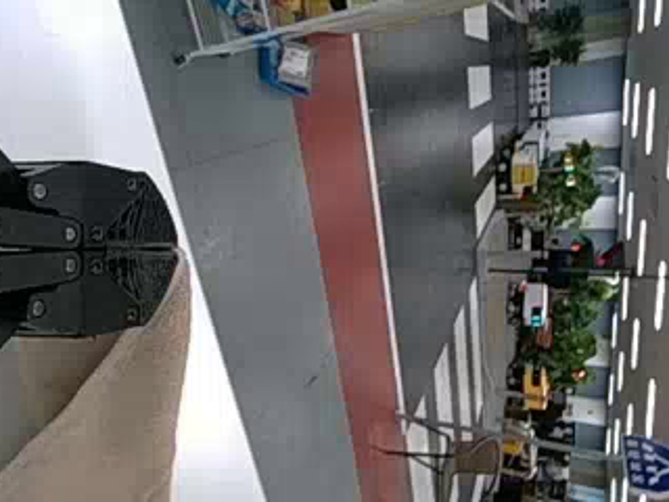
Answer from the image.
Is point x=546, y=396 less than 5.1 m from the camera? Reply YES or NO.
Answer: NO.
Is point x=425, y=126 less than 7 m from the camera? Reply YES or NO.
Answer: YES.
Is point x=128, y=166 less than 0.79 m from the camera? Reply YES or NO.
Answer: YES.
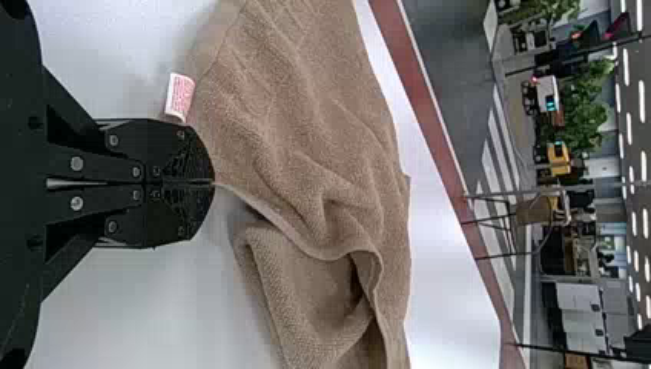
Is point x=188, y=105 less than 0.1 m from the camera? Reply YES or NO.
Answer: NO.
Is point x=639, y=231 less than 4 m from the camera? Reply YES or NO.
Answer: NO.
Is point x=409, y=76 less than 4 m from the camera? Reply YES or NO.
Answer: YES.
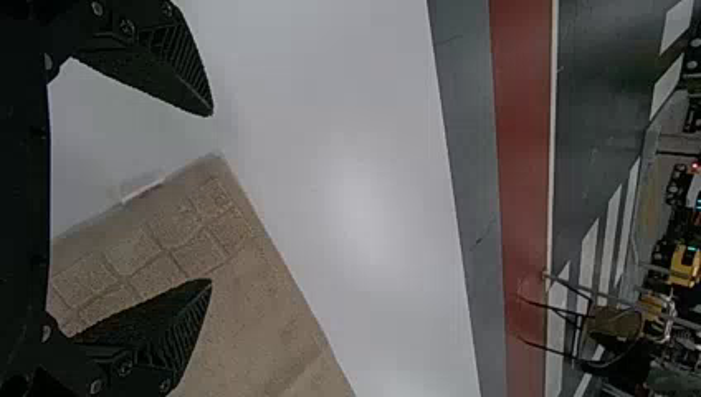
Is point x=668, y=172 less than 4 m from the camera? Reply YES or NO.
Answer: NO.
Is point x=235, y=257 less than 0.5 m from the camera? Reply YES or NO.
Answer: YES.
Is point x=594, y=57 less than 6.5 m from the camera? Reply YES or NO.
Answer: YES.
